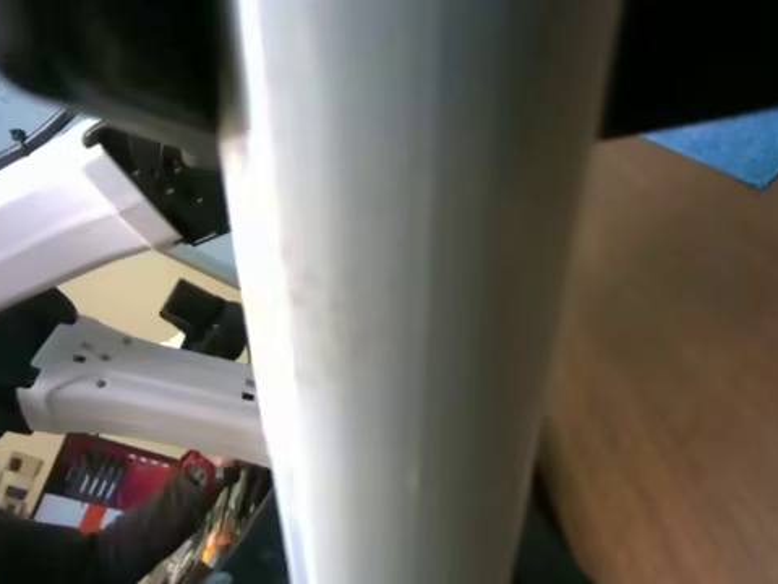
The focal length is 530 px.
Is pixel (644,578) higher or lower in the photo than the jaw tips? lower
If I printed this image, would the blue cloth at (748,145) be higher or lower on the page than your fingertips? higher
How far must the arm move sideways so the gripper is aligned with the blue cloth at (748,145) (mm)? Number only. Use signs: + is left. -245
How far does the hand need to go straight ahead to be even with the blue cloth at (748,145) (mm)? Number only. 311
